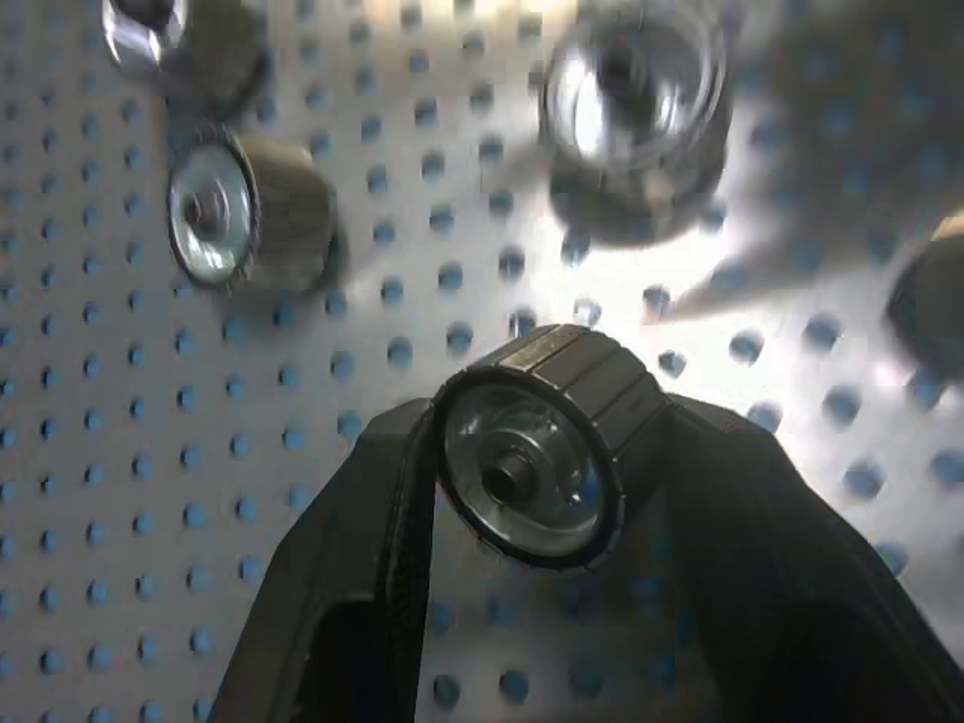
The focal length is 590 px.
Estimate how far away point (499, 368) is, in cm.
9.1
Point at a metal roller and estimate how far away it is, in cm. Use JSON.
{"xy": [249, 199], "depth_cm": 13.4}
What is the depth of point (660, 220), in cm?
13.6
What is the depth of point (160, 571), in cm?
15.5
